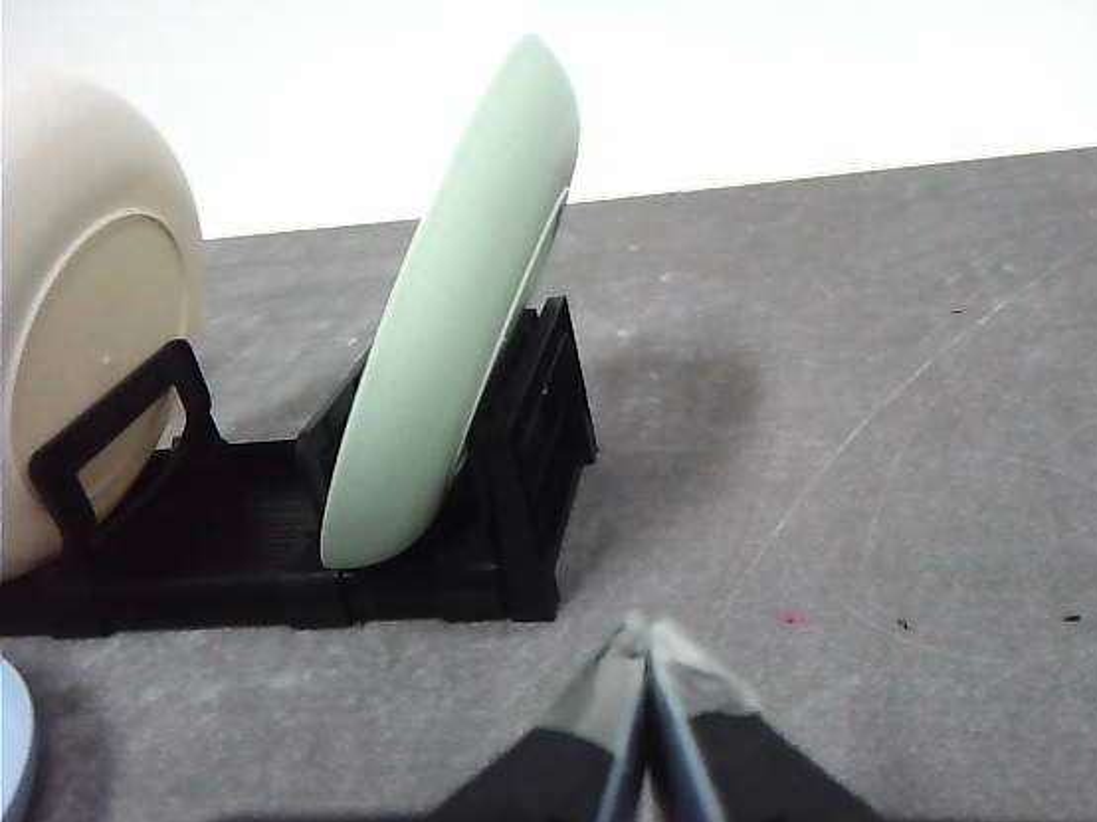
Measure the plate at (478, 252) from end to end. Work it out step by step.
Physical size ≈ 17.4 cm
Edge pixels: (343, 568), (557, 63)
Size in the image = √((557 - 343)² + (568 - 63)²) = 548 px
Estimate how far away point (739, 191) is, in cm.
71.5
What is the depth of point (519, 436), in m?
0.298
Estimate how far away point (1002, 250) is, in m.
0.542
